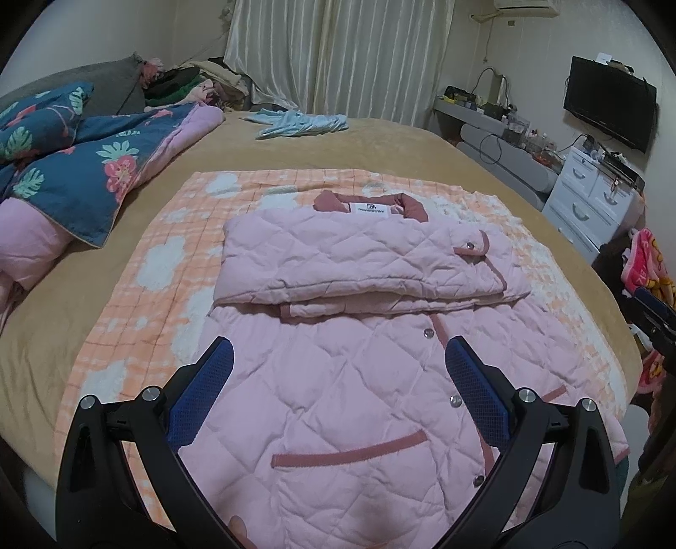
The depth of pixel (417, 404) is 22.9 cm.
Of pixel (190, 153) and pixel (225, 170), the one nearer the lens is pixel (225, 170).
Taking depth into account, pixel (225, 170) and pixel (213, 241) are 35.6 cm apart.
The estimated distance from pixel (285, 460) to pixel (215, 271) is 30.2 cm.
Looking through the camera, pixel (285, 460) is about 17.4 cm away.
The depth of pixel (213, 241) is 44.1 cm.
From where the picture was taken, pixel (215, 271) is about 38.2 cm away.
